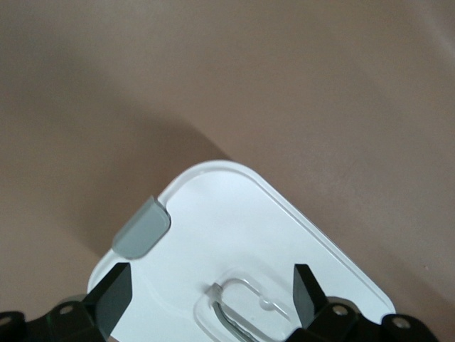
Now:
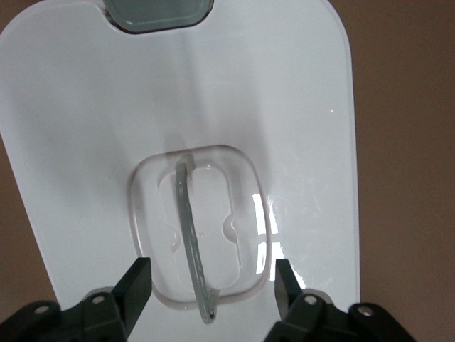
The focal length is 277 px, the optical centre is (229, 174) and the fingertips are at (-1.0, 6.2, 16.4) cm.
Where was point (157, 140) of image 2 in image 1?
[193, 292]
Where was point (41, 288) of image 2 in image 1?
out of view
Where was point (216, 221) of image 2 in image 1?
[255, 306]
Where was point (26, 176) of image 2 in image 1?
out of view
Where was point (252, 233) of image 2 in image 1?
[280, 296]
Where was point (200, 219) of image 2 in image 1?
[246, 311]
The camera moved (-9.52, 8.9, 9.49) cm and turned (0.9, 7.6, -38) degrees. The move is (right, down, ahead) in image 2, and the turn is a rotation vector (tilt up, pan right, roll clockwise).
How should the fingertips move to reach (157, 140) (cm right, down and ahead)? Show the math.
In image 1: (193, 292)
Lens distortion: small
With the camera's turn undone = (193, 292) rotated by (-0.9, -7.6, 38) degrees = (86, 240)
Shift in y = 240 - 140 = 100 px
Pixels from centre = 240 - 174 = 66 px
Depth = (focal length * move down - pixels from centre * move ahead) / shift = (277 * 8.9 - 66 * 9.49) / 100 = (2465.3 - 626.34) / 100 = 1838.96 / 100 = 18.4 cm
Right of the camera = (x - centre x) * depth / focal length = (157 - 229) * 18.4 / 277 = -4.8 cm
Down from the camera = (y - centre y) * depth / focal length = (140 - 174) * 18.4 / 277 = -2.3 cm
Offset = (right, down, depth) - fingertips = (-4.8, -2.3, 18.4) - (-1.0, 6.2, 16.4) = (-3.8, -8.5, 2.0) cm
Between the fingers? no
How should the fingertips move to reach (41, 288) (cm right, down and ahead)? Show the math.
In image 1: out of view, so can't triangulate
Depth by eye ≈ 21.0 cm
Right of the camera ≈ -14.5 cm
Down from the camera ≈ 8.8 cm
Offset = (right, down, depth) - fingertips = (-14.5, 8.8, 21.0) - (-1.0, 6.2, 16.4) = (-13.5, 2.6, 4.6) cm
Between the fingers? no
